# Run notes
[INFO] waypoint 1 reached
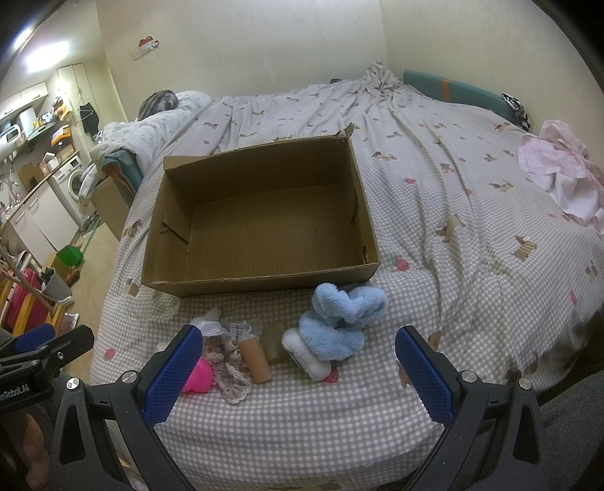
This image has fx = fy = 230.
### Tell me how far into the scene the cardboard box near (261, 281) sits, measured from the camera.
0.246 meters

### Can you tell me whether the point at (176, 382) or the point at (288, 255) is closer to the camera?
The point at (176, 382)

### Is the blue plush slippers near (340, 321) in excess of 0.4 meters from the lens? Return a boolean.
False

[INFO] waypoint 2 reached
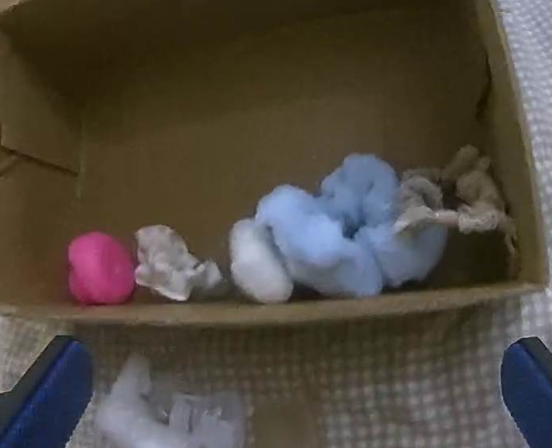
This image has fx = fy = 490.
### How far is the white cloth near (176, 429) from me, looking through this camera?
0.243 meters

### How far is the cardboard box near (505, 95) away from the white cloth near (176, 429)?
0.226 meters

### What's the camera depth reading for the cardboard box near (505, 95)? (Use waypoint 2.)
0.179 meters

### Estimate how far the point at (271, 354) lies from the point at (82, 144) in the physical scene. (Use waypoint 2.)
0.216 meters

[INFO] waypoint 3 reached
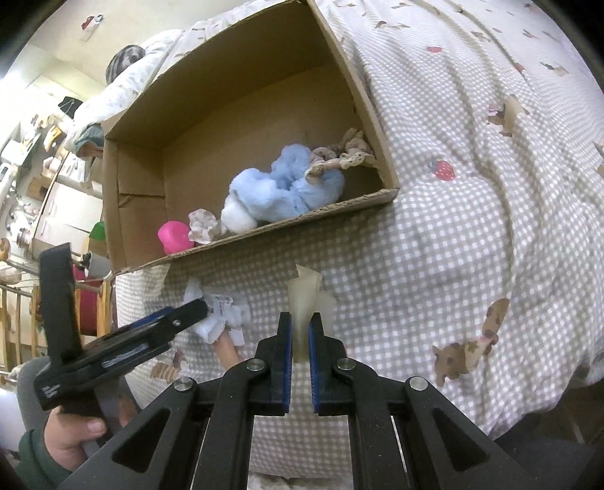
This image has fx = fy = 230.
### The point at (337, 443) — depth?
0.139 meters

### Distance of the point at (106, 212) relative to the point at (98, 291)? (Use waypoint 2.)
0.068 meters

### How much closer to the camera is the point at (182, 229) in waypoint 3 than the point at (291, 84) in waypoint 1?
1.129 meters

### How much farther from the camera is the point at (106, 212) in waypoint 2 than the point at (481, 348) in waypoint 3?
0.216 meters

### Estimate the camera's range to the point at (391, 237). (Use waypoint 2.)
0.228 meters

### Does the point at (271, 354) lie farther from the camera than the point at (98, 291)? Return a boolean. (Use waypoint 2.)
False

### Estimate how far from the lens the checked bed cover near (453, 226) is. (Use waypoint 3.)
0.136 meters

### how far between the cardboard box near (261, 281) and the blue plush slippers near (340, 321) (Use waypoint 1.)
0.093 meters

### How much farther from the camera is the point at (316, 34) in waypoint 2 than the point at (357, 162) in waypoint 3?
0.163 meters

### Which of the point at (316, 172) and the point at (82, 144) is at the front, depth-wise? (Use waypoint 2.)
The point at (316, 172)

